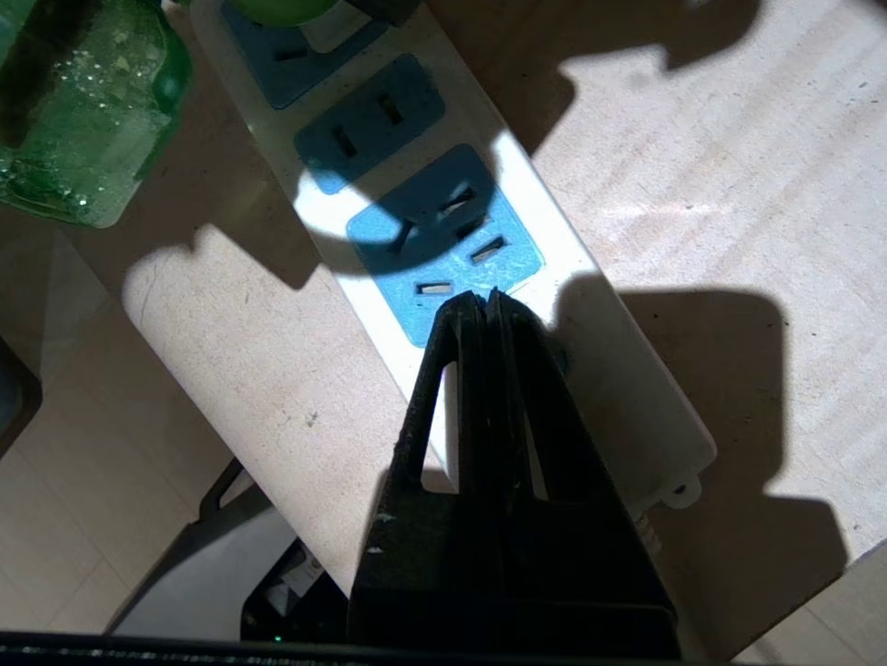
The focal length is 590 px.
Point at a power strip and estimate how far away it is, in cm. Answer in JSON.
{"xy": [429, 211], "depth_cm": 14.2}
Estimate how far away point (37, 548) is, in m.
1.093
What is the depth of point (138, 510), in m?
1.048
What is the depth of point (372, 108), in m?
0.144
